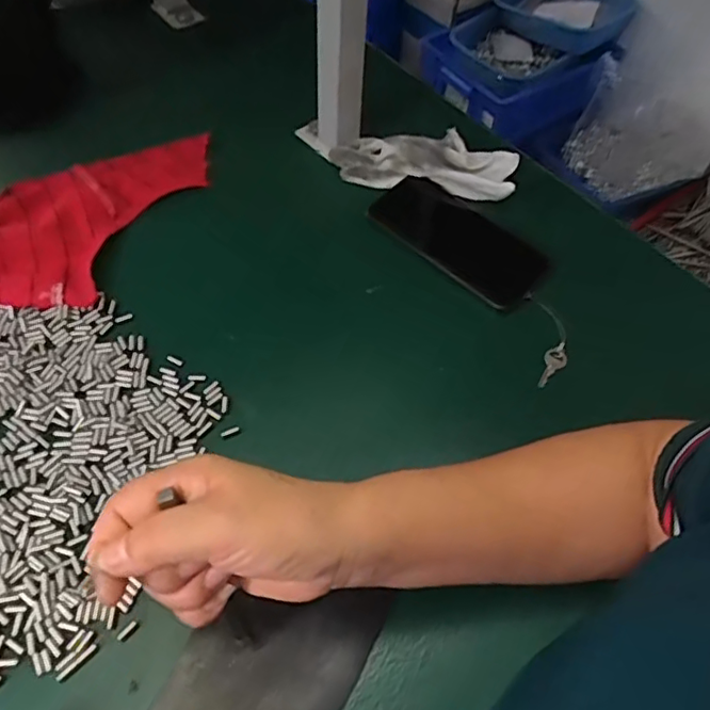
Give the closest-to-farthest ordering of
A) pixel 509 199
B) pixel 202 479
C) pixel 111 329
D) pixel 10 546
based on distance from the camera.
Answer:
1. pixel 202 479
2. pixel 10 546
3. pixel 111 329
4. pixel 509 199

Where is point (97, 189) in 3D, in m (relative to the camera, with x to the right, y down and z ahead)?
(-0.229, -0.147, 0.552)

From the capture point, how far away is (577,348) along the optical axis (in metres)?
0.517

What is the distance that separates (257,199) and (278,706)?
1.402 ft

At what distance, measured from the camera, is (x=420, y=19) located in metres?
1.475

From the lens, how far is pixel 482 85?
135.4 cm

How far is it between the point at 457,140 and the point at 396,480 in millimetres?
380

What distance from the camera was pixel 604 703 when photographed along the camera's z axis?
0.252 metres

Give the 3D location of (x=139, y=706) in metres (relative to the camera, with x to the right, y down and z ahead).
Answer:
(-0.126, 0.206, 0.364)

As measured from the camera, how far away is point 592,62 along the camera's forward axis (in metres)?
1.520

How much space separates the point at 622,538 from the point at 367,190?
14.89 inches

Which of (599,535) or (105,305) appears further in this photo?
(105,305)

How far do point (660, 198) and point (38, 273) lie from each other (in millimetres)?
1366

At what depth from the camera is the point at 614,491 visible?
13.32 inches

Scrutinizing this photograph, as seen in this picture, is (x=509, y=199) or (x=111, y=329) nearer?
(x=111, y=329)

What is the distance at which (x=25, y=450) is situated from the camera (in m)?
0.443

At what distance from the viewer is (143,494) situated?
29.3cm

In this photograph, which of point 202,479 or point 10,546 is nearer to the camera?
point 202,479

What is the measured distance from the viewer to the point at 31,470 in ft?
1.425

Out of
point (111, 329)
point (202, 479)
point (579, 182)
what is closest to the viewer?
point (202, 479)

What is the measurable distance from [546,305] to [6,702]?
1.520 ft

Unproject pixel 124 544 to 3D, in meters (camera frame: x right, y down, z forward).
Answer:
(-0.102, 0.084, 0.274)

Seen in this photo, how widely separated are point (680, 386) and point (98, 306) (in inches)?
18.98
